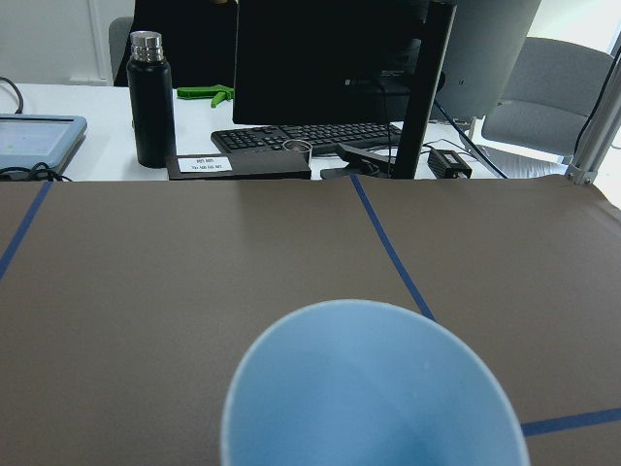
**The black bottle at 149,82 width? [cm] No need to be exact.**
7 cm.

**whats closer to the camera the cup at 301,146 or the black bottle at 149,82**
The black bottle.

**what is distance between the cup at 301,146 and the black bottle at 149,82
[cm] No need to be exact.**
29 cm.

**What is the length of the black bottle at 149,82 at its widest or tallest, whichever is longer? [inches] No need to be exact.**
9 in.

